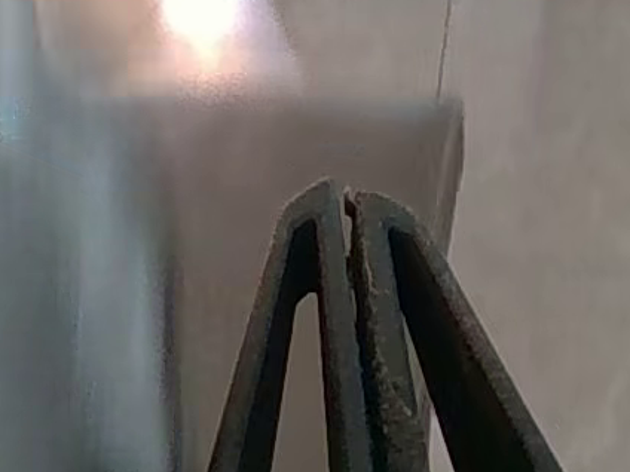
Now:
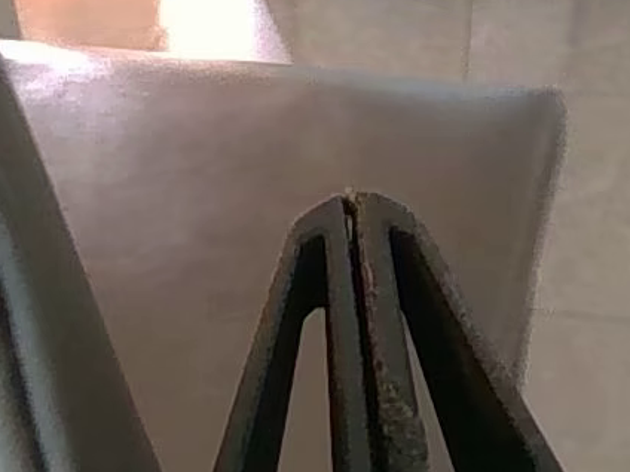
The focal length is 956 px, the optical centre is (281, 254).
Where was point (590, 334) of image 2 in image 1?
[551, 276]
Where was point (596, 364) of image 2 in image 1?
[555, 301]
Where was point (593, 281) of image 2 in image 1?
[556, 229]
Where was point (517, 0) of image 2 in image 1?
out of view
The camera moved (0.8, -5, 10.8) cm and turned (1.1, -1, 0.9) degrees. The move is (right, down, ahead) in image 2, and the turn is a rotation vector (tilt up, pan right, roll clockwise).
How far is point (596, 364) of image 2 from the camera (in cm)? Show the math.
In image 1: (555, 301)
Lens distortion: small
With the camera's turn undone = (555, 301) rotated by (-1.1, 1, -0.9) degrees = (574, 315)
Disparity in y = 315 − 364 = -49 px
Pixels from centre = 315 − 254 = 61 px
Depth = (focal length × move down − pixels from centre × move ahead) ÷ disparity = (956 × (-5) − 61 × 10.8) ÷ (-49) = (-4780 − 658.8) ÷ (-49) = -5438.8 ÷ (-49) = 111.0 cm
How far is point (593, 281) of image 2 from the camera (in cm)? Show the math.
In image 1: (556, 229)
Lens distortion: small
With the camera's turn undone = (556, 229) rotated by (-1.1, 1, -0.9) degrees = (574, 243)
Disparity in y = 243 − 281 = -38 px
Pixels from centre = 243 − 254 = -11 px
Depth = (focal length × move down − pixels from centre × move ahead) ÷ disparity = (956 × (-5) − (-11) × 10.8) ÷ (-38) = (-4780 − (-118.8)) ÷ (-38) = -4661.2 ÷ (-38) = 122.7 cm
